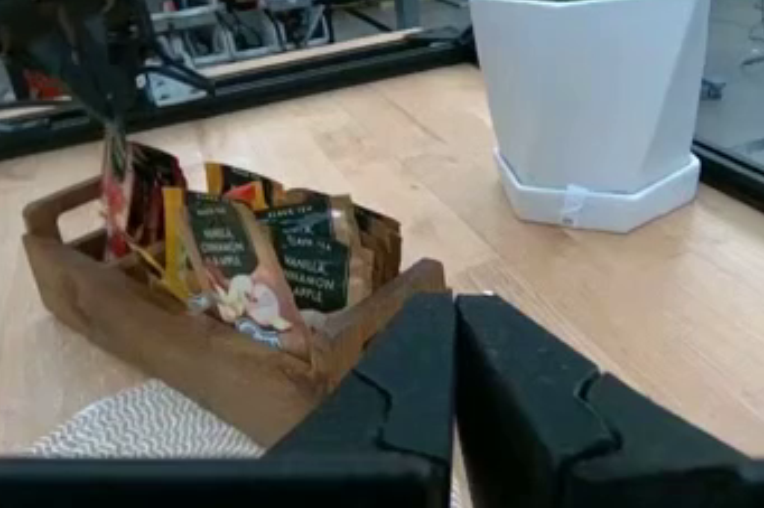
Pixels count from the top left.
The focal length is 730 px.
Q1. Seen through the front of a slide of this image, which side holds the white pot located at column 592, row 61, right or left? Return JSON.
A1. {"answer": "right"}

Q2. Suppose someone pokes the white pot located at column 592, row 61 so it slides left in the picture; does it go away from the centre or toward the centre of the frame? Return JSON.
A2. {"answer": "toward the centre"}

